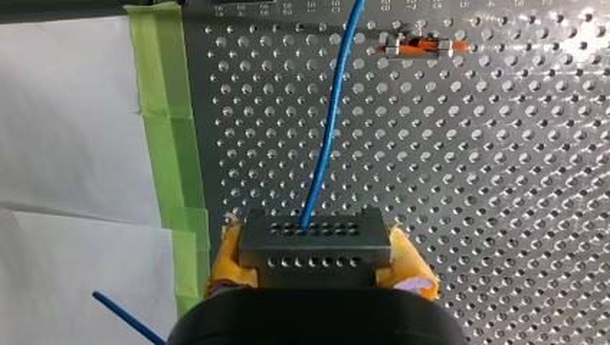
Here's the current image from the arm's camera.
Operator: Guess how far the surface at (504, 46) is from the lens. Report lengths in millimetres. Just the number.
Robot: 342
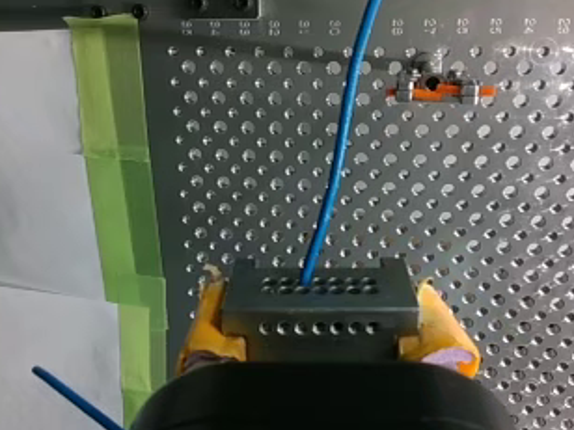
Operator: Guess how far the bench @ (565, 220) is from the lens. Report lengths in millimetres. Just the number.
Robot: 375
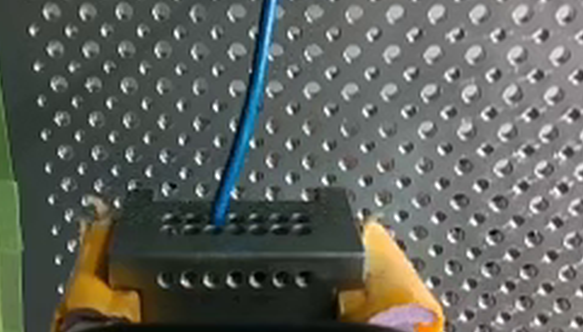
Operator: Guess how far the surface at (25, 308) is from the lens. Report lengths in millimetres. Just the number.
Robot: 448
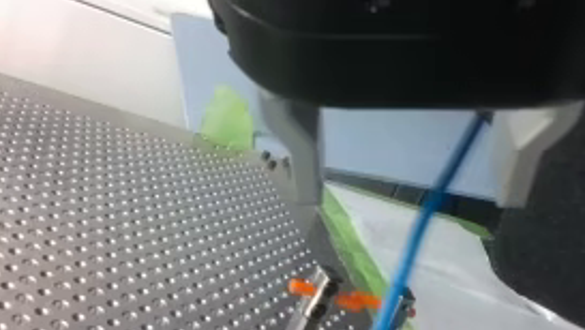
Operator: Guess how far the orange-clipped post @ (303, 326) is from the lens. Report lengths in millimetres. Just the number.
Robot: 174
